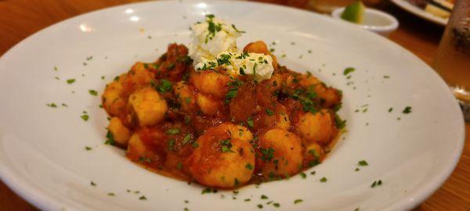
Between the white cream dollop at 225,51 and the white bowl at 374,21, the more distant from the lens is the white bowl.
The distance of the white cream dollop at 225,51 from the food portion at 222,111 is about 5 cm.
The estimated length of the food portion at 222,111 is 16 cm.
